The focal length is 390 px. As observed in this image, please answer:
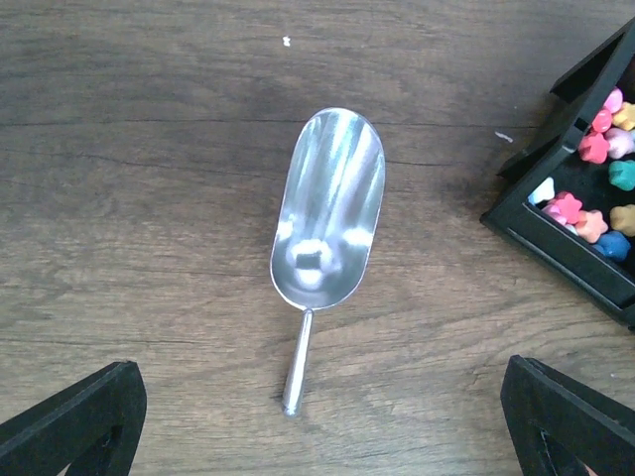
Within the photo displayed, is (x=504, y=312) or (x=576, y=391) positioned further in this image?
(x=504, y=312)

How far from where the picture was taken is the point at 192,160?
0.876ft

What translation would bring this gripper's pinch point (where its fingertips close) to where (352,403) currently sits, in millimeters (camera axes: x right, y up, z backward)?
(19, -69, -153)

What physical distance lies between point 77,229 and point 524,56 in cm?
36.3

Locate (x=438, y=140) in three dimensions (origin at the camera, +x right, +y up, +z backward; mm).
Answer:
(88, 76, -293)

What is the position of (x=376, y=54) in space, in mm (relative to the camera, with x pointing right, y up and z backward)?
(43, 146, -301)

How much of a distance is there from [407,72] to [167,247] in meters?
0.221

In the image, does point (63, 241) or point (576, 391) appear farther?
point (63, 241)

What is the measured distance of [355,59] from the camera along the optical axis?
0.298 metres

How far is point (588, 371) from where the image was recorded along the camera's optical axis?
0.271 m

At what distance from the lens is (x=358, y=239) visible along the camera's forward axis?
23.3 cm

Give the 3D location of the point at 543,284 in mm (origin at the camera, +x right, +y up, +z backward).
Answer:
(161, -31, -280)

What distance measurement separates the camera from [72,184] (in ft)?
0.833

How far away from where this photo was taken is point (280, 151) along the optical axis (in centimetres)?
27.6

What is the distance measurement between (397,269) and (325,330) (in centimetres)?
6.5

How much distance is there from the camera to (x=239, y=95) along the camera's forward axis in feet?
0.921

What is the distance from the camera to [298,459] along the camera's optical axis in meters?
0.238

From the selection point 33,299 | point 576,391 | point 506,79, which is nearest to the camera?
point 576,391

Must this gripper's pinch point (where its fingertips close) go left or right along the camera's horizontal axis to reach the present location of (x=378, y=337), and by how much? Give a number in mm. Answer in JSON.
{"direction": "right", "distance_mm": 37}

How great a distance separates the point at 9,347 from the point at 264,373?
15.3 cm

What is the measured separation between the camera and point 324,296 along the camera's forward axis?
0.772 ft

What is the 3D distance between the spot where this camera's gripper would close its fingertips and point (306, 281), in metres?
0.141

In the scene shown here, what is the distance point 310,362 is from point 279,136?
157 millimetres

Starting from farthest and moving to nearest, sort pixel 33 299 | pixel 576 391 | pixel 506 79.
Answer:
pixel 506 79, pixel 33 299, pixel 576 391

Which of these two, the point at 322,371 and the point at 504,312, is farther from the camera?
the point at 504,312

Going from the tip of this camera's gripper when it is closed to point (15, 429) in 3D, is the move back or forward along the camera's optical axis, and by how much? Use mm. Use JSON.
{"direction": "back", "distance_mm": 32}

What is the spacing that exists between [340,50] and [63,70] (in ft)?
0.655
